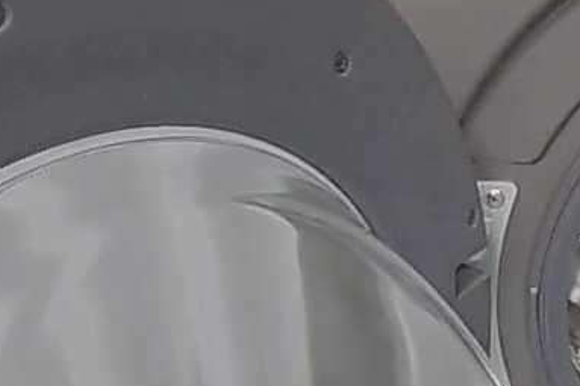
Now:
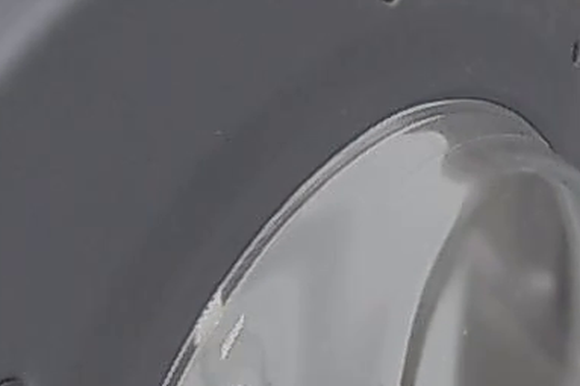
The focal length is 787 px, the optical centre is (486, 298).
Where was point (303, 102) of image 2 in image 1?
out of view
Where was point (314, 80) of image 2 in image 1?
out of view
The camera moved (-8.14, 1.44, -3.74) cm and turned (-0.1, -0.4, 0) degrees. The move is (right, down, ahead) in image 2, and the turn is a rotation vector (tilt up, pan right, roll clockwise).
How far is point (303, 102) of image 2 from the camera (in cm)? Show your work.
In image 1: out of view, so can't triangulate
Depth ≈ 17.0 cm
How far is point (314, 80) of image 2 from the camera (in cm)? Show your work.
In image 1: out of view, so can't triangulate
Depth ≈ 17.0 cm
